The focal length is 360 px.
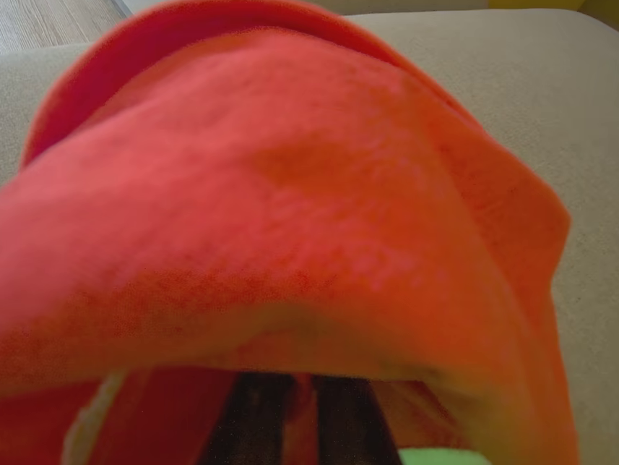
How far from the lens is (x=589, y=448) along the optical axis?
0.17 m

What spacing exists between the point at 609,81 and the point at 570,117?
0.499 feet

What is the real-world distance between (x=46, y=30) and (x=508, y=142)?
3.094 feet

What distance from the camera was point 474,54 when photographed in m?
0.37

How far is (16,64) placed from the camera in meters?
0.23

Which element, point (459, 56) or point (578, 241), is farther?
point (459, 56)

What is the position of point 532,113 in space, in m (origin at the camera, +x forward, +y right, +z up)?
(0.329, 0.204, 0.108)

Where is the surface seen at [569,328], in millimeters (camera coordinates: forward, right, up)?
(200, 143, -53)

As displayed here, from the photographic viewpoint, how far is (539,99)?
35.1 cm

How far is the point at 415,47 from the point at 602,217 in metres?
0.22

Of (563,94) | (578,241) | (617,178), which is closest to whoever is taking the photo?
(578,241)

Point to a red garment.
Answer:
(269, 207)

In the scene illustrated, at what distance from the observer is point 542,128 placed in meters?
0.32

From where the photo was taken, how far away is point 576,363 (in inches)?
7.42

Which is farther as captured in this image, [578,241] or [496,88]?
[496,88]

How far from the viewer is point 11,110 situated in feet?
0.65

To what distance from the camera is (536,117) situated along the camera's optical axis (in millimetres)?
328

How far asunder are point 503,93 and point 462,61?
5.3 centimetres
